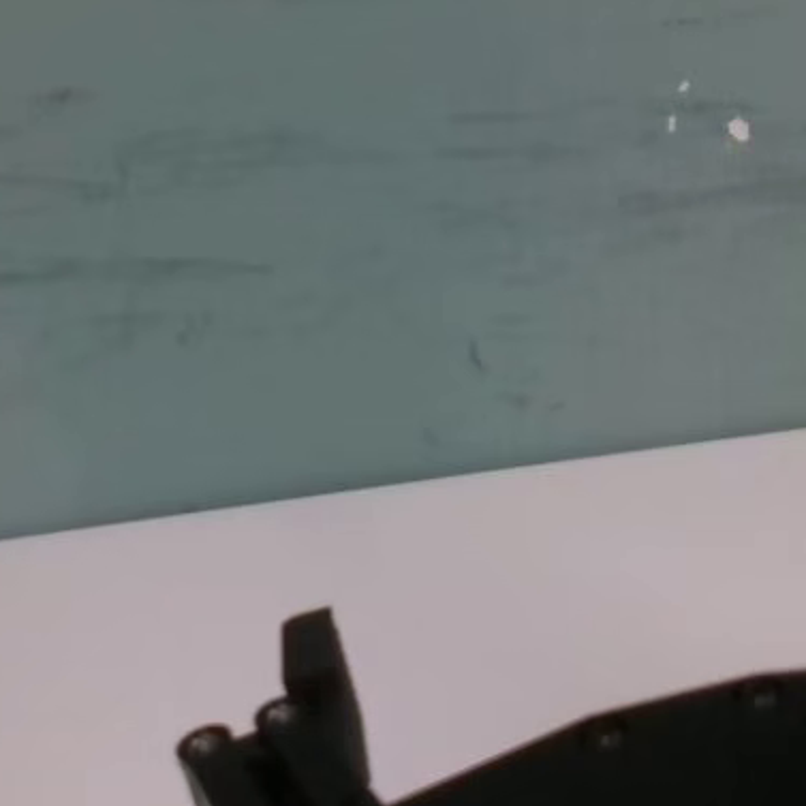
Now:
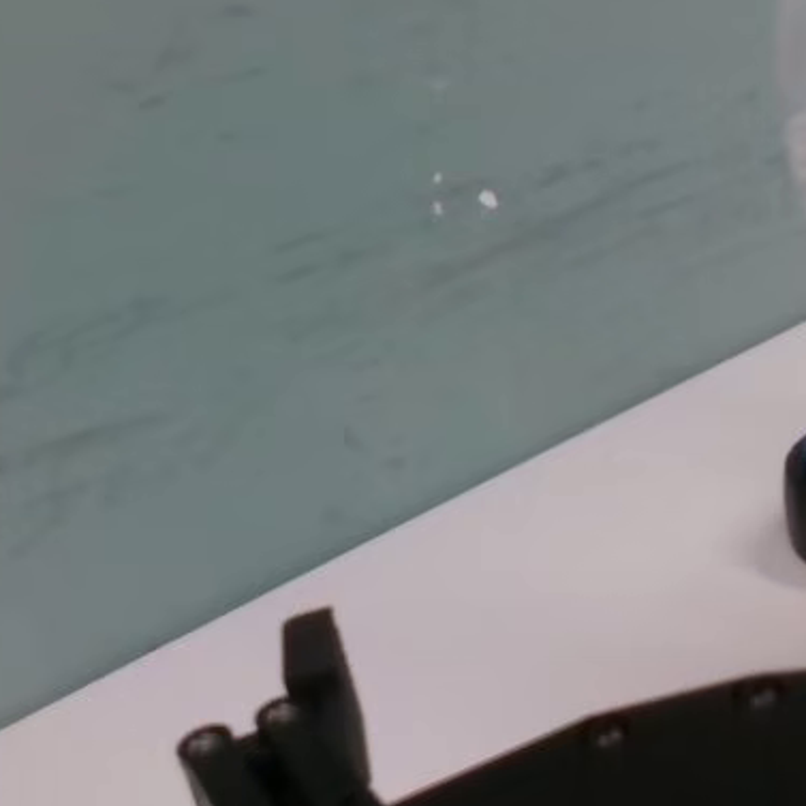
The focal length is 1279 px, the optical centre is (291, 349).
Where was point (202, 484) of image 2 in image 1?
[290, 357]
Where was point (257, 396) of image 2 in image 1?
[382, 280]
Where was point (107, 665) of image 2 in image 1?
[135, 514]
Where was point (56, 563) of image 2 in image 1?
[109, 391]
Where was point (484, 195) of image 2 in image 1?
[735, 124]
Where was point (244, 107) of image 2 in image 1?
out of view
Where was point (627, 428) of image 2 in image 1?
out of view
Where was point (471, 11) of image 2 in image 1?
out of view
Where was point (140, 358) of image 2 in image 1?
[261, 198]
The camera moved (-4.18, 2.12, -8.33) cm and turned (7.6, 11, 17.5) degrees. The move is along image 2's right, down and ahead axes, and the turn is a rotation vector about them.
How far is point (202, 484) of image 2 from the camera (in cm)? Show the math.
In image 1: (290, 357)
Lens distortion: small
With the camera's turn undone = (290, 357) rotated by (-7.6, -11, -17.5) degrees = (73, 565)
Parallax in x = 73 - 202 = -129 px
Pixels from centre = 73 - 291 = -218 px
Depth = (focal length · move right - pixels from centre · move ahead) / parallax = (1279 · (-4.18) - (-218) · (-8.33)) / (-129) = (-5346.22 - 1815.94) / (-129) = -7162.16 / (-129) = 55.5 cm
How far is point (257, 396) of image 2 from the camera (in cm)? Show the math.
In image 1: (382, 280)
Lens distortion: small
With the camera's turn undone = (382, 280) rotated by (-7.6, -11, -17.5) degrees = (140, 461)
Parallax in x = 140 - 257 = -117 px
Pixels from centre = 140 - 291 = -151 px
Depth = (focal length · move right - pixels from centre · move ahead) / parallax = (1279 · (-4.18) - (-151) · (-8.33)) / (-117) = (-5346.22 - 1257.83) / (-117) = -6604.05 / (-117) = 56.4 cm
